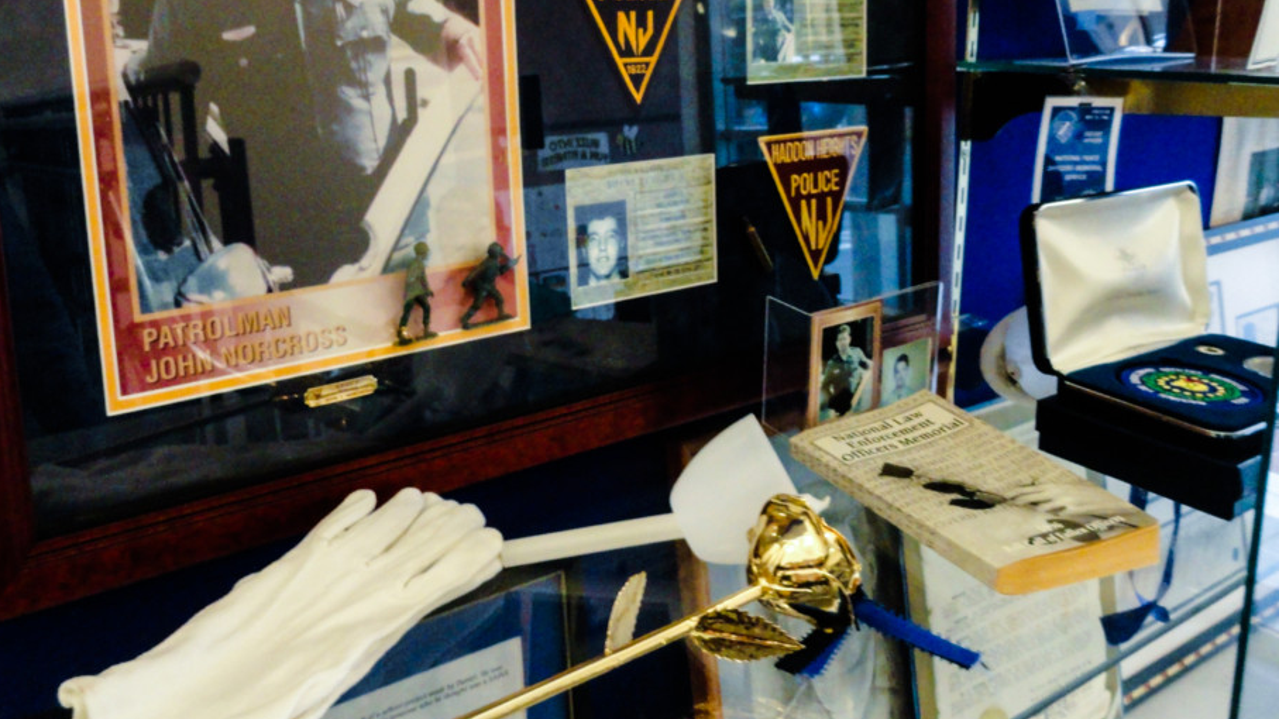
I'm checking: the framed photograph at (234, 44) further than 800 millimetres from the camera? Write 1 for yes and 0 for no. 0
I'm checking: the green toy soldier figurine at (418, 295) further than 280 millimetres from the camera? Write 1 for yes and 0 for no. 1
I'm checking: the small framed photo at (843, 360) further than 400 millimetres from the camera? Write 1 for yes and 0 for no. 1
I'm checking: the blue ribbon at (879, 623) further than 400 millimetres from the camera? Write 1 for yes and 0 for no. 1
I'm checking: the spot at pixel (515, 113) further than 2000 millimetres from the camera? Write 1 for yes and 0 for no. 0
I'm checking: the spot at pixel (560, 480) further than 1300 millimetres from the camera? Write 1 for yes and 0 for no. 0
